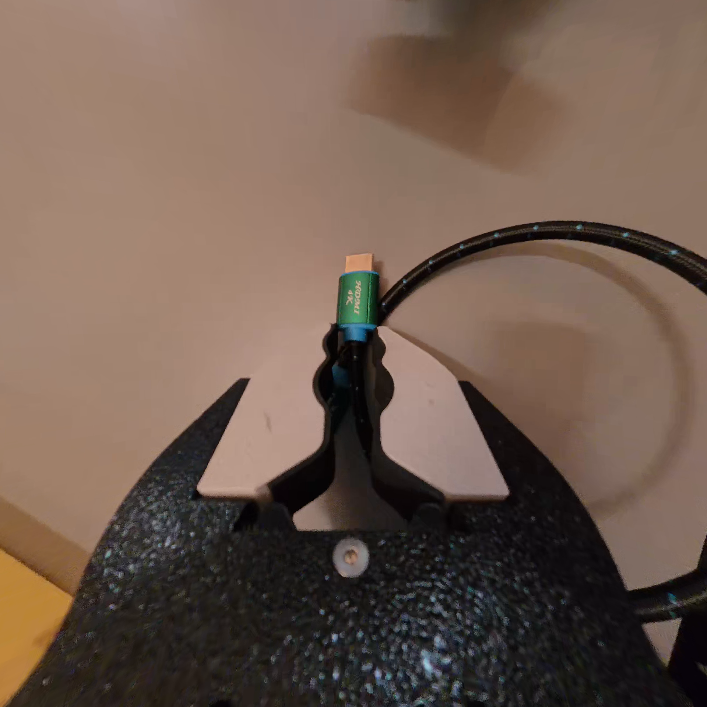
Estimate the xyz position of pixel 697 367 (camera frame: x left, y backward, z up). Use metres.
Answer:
(-0.147, -0.127, -0.006)

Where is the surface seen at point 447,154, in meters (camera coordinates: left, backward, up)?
(-0.047, -0.149, 0.100)

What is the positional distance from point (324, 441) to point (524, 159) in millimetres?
162

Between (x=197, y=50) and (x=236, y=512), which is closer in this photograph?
(x=236, y=512)

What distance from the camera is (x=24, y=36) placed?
0.193 m

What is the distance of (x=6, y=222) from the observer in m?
0.185

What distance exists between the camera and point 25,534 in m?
0.167

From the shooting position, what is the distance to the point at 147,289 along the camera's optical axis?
16.9 centimetres

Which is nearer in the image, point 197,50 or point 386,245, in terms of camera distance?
point 386,245

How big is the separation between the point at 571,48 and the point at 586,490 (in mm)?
208

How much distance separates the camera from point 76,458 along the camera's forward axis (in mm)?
167

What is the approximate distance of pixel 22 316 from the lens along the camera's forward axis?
0.587 feet

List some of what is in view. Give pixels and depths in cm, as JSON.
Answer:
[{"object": "green HDMI plug", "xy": [357, 296], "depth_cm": 13.7}, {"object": "grey table", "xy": [153, 191], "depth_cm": 17.2}]

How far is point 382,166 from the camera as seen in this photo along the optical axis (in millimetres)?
154

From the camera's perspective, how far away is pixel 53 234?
0.180 metres

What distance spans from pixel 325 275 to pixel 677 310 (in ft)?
0.525

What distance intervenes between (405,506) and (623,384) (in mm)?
124

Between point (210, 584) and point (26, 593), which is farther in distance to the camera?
point (26, 593)
